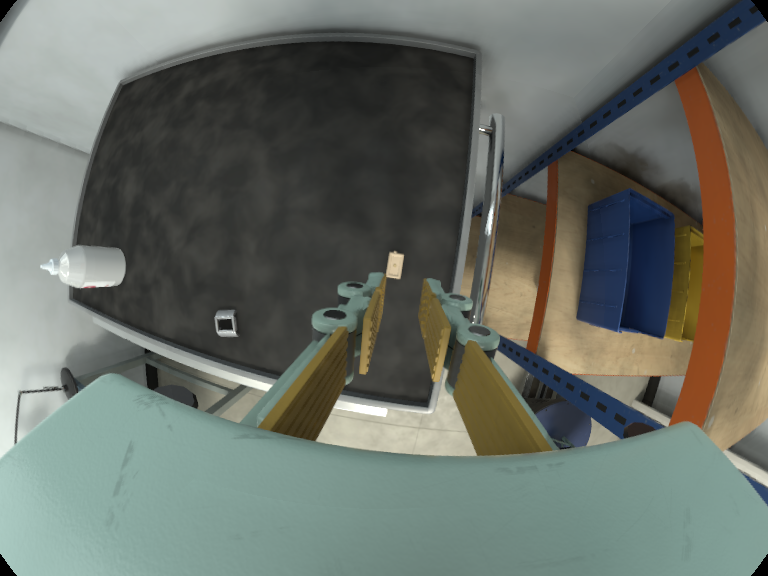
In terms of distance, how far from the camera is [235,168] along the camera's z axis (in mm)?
287

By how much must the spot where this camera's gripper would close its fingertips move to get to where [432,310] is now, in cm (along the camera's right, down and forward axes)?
(1.5, 0.1, -3.7)

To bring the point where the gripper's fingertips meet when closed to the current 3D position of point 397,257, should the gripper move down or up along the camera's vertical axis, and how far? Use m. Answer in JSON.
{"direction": "up", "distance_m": 0.043}

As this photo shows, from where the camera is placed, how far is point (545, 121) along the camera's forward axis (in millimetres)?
392

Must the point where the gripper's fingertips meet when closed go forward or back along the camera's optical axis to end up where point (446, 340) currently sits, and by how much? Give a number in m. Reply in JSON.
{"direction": "back", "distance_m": 0.068}

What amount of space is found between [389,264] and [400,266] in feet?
0.037

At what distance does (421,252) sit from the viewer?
28.7 centimetres

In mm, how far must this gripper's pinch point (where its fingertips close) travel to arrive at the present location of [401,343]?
103

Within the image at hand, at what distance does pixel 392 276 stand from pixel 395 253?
0.023 metres

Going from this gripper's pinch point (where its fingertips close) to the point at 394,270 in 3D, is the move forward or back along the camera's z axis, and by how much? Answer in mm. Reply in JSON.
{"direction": "forward", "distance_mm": 84}

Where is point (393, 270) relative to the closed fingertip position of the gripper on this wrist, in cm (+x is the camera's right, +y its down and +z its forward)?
(-0.4, -3.0, 8.4)

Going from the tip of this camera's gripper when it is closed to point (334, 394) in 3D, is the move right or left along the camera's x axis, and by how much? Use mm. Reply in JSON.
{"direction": "left", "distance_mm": 34}

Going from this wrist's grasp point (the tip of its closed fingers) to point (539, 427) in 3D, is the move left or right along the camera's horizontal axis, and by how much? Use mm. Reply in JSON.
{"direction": "right", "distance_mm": 30}

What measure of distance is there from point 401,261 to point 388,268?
0.049ft

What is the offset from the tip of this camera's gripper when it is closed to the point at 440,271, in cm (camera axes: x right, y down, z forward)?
(4.5, -3.0, 8.8)

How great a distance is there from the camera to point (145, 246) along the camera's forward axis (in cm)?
29.4

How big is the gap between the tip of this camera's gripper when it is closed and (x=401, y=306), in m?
0.091

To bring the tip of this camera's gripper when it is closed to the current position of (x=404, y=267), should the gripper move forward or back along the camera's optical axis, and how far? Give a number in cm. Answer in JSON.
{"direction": "forward", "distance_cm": 8.9}

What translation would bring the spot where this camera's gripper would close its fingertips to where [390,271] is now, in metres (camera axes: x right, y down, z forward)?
(-0.007, -0.029, 0.085)

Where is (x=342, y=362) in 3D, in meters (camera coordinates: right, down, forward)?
(-0.018, 0.032, 0.116)
